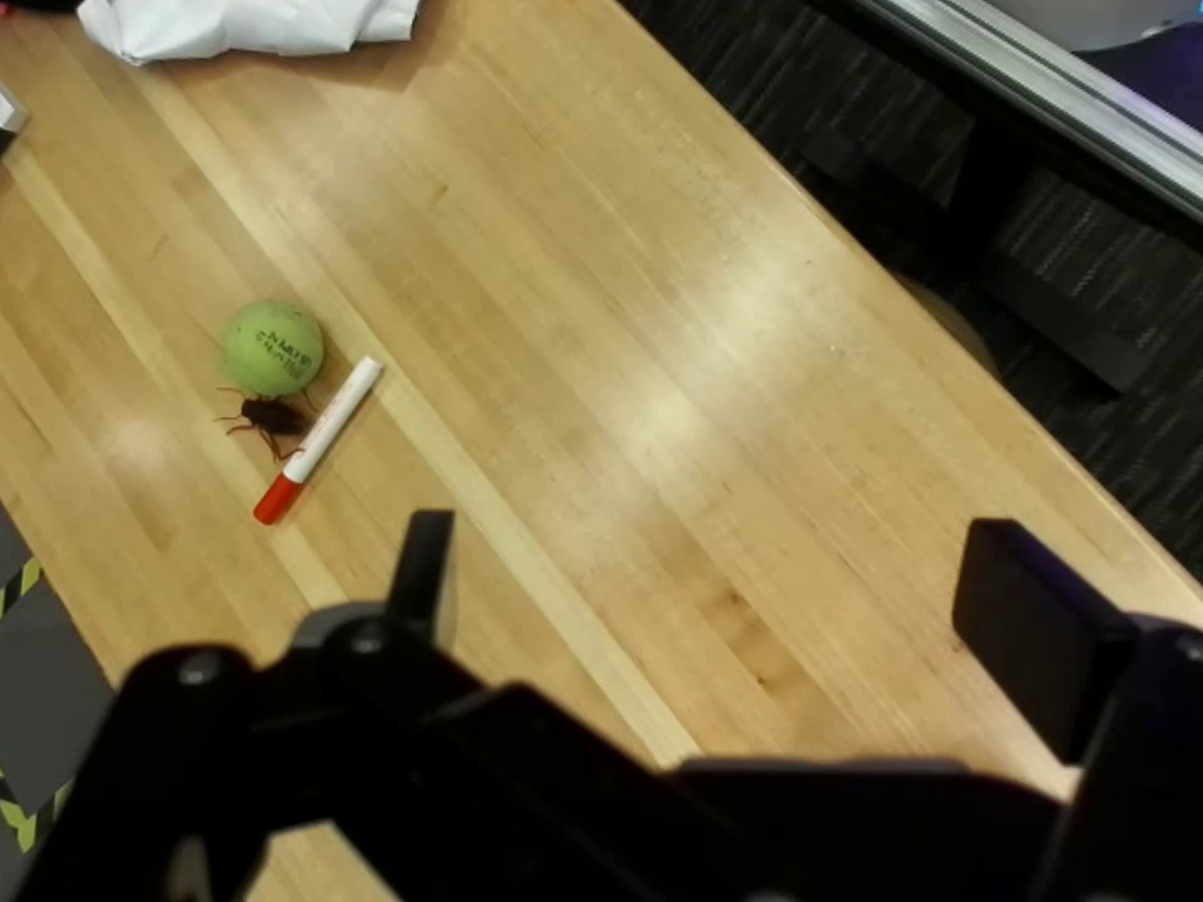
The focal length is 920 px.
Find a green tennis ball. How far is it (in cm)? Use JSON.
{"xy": [273, 348], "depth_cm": 57.8}
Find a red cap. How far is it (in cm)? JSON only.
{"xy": [278, 496], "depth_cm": 62.1}
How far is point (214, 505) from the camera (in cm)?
66.2
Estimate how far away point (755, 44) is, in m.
1.511
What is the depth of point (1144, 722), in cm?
9.3
